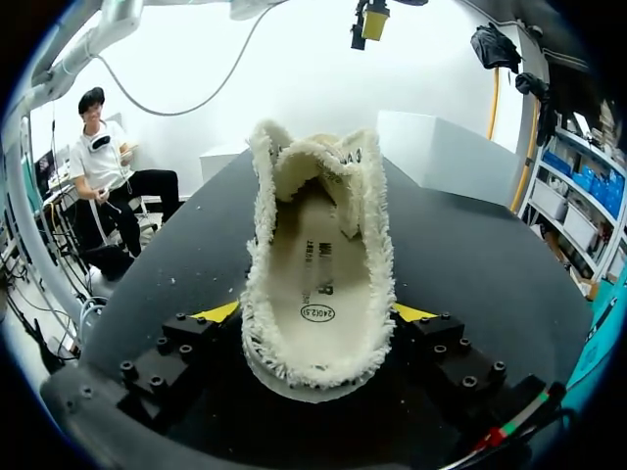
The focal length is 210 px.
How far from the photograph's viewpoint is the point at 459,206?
30.4 centimetres

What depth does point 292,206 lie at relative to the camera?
0.176 m

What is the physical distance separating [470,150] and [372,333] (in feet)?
1.360

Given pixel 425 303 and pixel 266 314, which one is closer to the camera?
pixel 266 314

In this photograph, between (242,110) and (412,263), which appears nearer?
(412,263)

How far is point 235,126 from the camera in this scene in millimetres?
1360

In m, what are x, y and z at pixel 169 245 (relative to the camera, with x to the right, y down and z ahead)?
(-0.145, 0.012, 0.167)

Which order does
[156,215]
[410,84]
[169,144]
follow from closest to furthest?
[410,84] < [169,144] < [156,215]

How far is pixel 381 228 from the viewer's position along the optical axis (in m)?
0.102

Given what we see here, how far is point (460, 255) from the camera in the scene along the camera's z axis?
18.7cm

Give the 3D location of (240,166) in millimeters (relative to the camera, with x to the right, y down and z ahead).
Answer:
(-153, -135, 383)

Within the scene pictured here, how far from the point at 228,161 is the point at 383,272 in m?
1.216

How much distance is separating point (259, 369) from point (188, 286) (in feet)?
0.331

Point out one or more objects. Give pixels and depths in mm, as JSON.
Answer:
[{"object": "shoe", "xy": [318, 196], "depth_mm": 186}, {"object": "cream insole", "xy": [315, 269], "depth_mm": 130}]

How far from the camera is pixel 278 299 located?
0.107m

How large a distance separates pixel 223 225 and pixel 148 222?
1.964 meters

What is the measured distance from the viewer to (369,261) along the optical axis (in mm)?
99

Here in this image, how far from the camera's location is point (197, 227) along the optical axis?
0.195 meters
